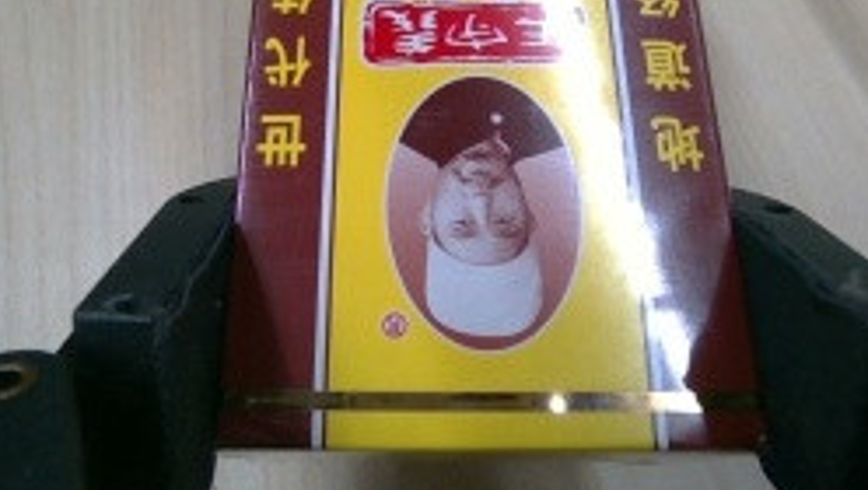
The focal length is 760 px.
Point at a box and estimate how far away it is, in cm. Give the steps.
Position in the image: (484, 295)
Endpoints: (250, 103), (708, 103)
Apparent span = 708 - 250 = 458 px
Actual span ≈ 5.4 cm
Distance = focal length · actual span / apparent span = 760 · 5.4 / 458 = 9.0 cm
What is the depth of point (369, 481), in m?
0.13
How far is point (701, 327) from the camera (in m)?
0.08
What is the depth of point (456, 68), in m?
0.09
